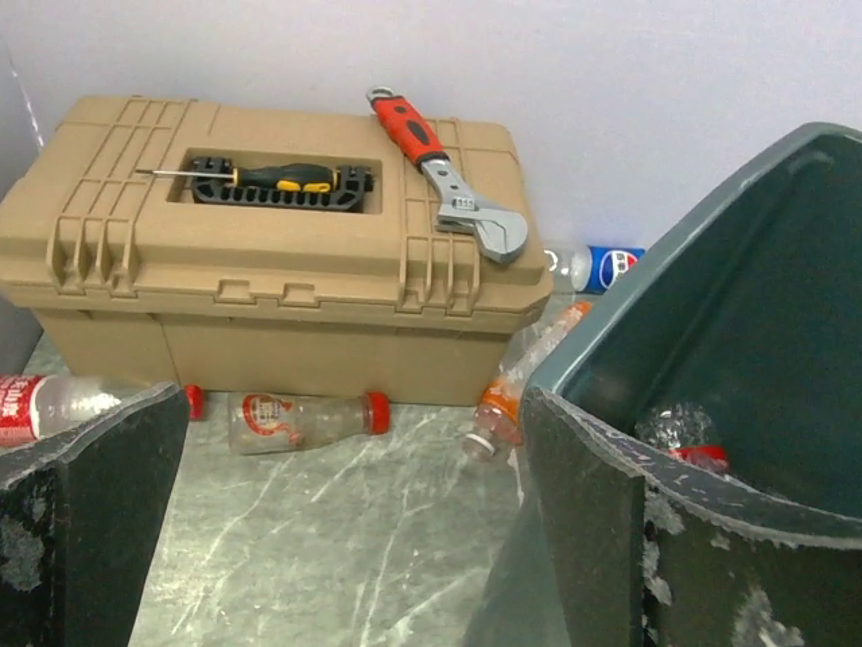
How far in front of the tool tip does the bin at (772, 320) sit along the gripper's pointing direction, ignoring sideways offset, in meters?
about 0.182 m
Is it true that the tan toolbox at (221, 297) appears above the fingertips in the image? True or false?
true
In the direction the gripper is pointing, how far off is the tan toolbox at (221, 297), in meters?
about 0.214 m
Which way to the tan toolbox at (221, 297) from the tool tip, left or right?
left
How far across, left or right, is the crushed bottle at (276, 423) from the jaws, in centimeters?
8.4 cm to the left
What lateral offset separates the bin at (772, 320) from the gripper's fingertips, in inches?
11.1 in to the right
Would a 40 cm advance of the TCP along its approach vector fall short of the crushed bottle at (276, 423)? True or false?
false
